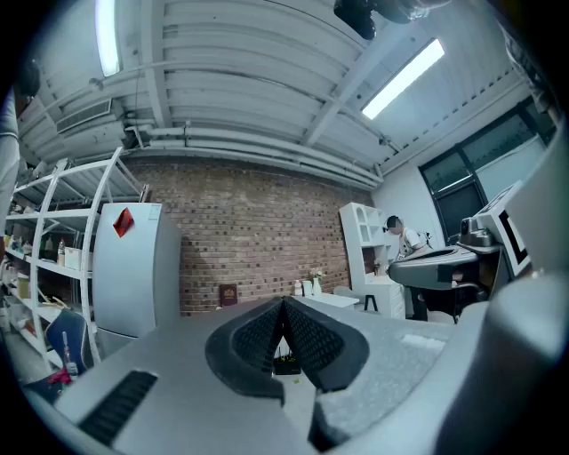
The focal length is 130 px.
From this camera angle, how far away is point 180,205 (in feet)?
4.166

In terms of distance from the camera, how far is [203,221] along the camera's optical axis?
132.4 centimetres

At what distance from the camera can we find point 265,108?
4.369ft

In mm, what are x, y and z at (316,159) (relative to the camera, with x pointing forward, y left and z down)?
(1850, -491, -1045)

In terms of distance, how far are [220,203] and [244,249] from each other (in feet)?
1.943

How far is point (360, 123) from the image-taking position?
1.538 m

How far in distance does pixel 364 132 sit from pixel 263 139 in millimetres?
1660

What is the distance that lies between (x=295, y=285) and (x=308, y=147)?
1737mm

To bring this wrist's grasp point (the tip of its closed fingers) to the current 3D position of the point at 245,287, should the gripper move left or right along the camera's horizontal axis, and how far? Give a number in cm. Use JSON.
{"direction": "left", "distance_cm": 39.7}

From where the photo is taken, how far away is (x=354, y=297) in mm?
1599

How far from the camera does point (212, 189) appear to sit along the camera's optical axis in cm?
145.1

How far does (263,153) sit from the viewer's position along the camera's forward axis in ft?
5.176

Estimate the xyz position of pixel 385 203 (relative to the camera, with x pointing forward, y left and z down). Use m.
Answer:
(2.424, -2.165, -0.555)

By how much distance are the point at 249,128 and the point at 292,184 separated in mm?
1009

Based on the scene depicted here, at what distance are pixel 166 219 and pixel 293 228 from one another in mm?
1343

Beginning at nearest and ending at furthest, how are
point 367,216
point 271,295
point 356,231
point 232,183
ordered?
1. point 271,295
2. point 232,183
3. point 356,231
4. point 367,216

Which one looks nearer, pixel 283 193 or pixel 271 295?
pixel 271 295

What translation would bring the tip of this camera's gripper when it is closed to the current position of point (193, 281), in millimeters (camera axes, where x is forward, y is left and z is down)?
(1022, 892, 461)

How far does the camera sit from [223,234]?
1374 mm

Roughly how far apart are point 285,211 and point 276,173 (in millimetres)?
610

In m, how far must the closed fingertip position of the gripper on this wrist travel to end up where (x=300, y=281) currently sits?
1.477

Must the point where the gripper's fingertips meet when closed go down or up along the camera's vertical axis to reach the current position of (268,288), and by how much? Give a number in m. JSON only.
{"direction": "down", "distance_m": 0.593}

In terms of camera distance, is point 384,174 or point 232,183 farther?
point 384,174

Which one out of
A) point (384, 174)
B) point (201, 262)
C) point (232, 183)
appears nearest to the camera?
point (201, 262)

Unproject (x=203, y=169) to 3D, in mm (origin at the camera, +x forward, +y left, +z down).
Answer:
(1474, 1014, -760)

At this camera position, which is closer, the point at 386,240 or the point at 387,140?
the point at 387,140

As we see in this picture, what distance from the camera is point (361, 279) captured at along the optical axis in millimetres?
1611
